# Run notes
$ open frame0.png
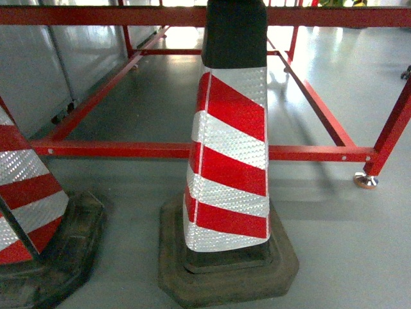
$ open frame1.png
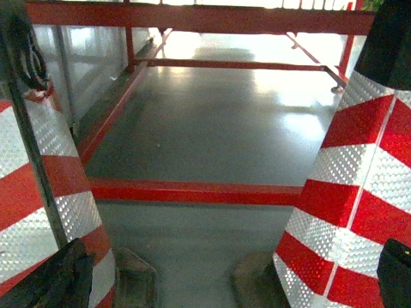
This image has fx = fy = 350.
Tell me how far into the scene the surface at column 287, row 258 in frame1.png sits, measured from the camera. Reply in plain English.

Maybe 64.0 cm.

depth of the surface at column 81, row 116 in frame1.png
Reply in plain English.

Roughly 134.2 cm from the viewpoint.

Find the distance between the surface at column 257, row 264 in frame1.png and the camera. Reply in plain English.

Its depth is about 79.9 cm.

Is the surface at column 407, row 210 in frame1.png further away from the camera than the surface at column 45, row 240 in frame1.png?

Yes

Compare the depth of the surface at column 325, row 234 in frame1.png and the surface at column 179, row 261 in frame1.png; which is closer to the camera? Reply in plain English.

That's the surface at column 325, row 234 in frame1.png.

